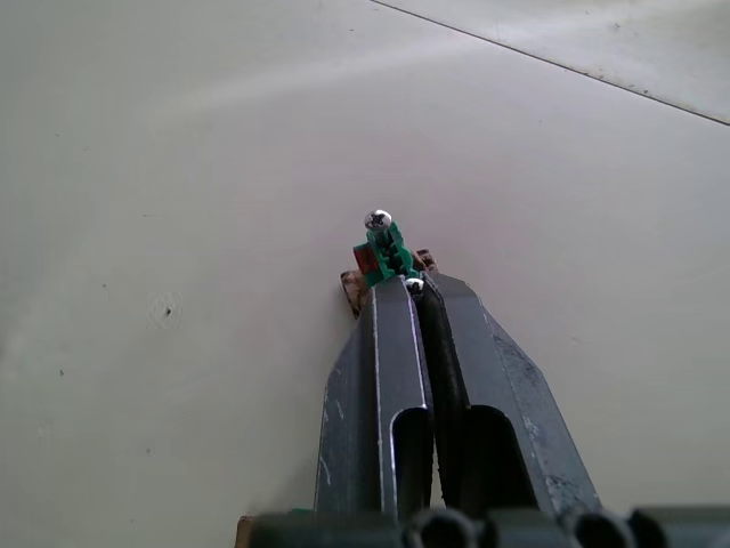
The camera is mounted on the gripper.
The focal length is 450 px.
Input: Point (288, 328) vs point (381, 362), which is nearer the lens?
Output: Point (381, 362).
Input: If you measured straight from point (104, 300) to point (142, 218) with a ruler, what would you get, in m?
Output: 0.027 m.
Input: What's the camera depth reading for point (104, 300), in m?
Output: 0.120 m.
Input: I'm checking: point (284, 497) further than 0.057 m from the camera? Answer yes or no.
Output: Yes.
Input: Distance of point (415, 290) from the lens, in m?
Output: 0.091 m.
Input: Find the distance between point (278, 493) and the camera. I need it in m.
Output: 0.092 m.
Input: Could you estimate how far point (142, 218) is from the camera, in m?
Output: 0.133 m.
